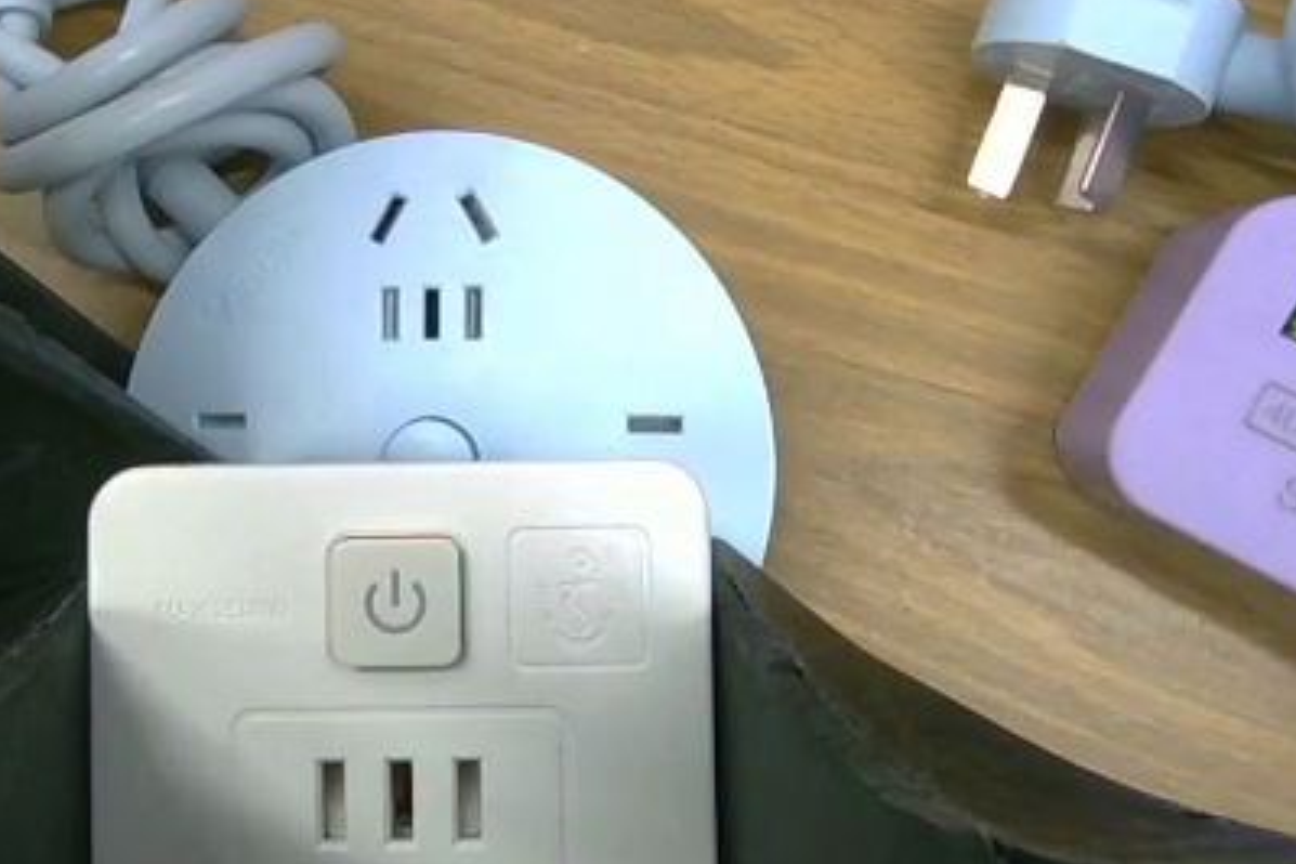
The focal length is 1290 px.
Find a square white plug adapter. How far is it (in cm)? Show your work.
Location: (404, 826)
Opposite edges: (95, 782), (712, 774)
Span in the image = √((712 − 95)² + (782 − 774)²) = 617 px
Actual span ≈ 5.6 cm
Distance from the camera = focal length × actual span / span in the image = 1290 × 5.6 / 617 = 11.7 cm
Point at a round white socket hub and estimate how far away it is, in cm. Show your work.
Location: (427, 297)
Opposite edges: (186, 264), (760, 373)
Span in the image = √((760 − 186)² + (373 − 264)²) = 584 px
Actual span ≈ 8.3 cm
Distance from the camera = focal length × actual span / span in the image = 1290 × 8.3 / 584 = 18.3 cm
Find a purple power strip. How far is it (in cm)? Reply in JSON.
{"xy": [1284, 401], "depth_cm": 17.4}
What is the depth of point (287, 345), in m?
0.18
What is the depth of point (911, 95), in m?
0.22
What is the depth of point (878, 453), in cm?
21.4
